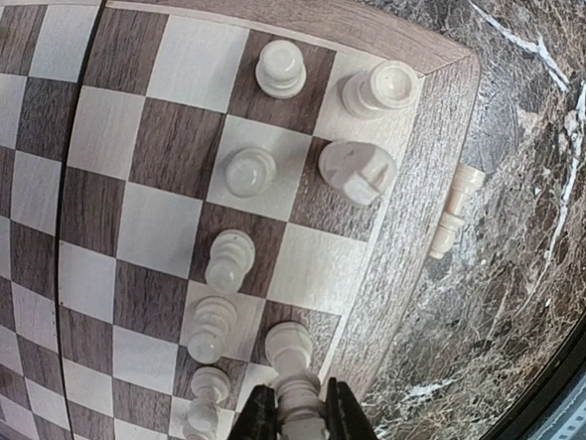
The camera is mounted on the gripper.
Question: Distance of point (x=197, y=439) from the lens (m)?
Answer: 0.127 m

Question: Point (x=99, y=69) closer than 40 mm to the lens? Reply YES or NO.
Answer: NO

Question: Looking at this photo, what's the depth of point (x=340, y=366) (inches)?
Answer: 5.2 in

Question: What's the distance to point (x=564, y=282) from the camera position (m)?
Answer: 0.157 m

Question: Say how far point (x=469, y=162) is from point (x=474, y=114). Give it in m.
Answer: 0.022 m

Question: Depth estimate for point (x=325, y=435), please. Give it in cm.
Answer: 6.5 cm

